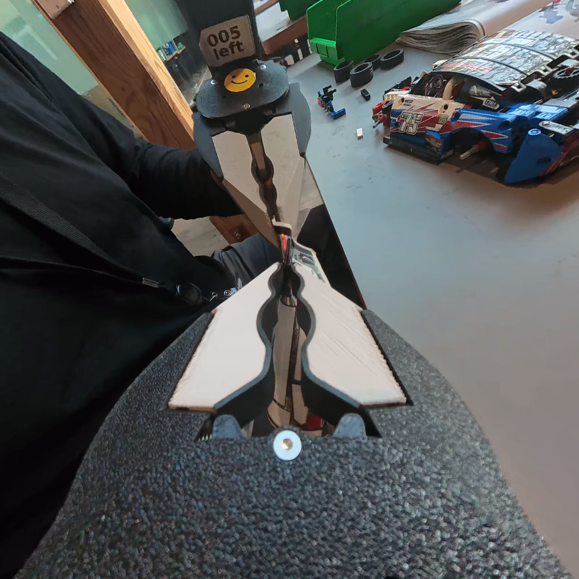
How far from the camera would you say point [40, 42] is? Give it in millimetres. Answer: Roughly 2738 millimeters.
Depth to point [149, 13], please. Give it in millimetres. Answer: Roughly 4502 millimeters.
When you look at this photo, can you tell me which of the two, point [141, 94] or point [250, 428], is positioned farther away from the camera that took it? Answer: Point [141, 94].
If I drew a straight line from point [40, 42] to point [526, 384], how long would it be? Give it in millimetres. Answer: Roughly 4846 millimeters.
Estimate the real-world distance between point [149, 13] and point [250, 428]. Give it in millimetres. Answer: Roughly 7243 millimeters.
